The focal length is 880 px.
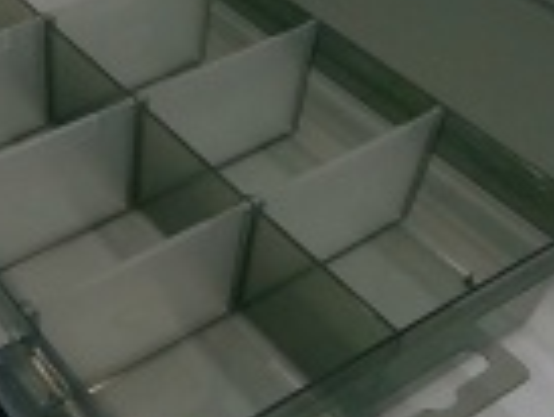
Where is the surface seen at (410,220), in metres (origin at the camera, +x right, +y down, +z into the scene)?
(0.037, 0.004, 0.280)

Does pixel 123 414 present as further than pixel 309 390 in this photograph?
Yes

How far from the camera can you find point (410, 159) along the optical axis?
257mm

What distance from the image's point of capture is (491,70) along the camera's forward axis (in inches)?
13.20

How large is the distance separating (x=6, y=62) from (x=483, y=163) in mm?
137

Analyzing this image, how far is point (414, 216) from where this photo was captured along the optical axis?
28.0cm

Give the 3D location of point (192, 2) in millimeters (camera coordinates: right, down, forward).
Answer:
(-29, -68, 304)

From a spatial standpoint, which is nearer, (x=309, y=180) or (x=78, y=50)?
(x=309, y=180)

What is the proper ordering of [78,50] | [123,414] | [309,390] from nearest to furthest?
1. [309,390]
2. [123,414]
3. [78,50]

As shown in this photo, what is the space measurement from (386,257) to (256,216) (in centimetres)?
6.2

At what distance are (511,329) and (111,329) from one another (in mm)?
109

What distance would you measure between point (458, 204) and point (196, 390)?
0.091 metres

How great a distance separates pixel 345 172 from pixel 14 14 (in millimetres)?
119

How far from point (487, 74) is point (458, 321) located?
14.8 cm

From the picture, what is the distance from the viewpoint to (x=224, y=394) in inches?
8.84

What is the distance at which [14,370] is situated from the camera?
0.597 feet

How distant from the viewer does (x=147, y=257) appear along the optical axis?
0.656 ft

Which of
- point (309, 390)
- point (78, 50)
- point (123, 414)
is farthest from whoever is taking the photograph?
point (78, 50)

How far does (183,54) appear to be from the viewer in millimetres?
317

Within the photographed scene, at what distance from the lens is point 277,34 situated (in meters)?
0.291

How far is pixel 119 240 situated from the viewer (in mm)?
257

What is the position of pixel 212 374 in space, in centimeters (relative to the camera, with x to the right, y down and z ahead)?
(-1.6, 4.3, 22.8)

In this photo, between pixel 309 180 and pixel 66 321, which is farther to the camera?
pixel 309 180
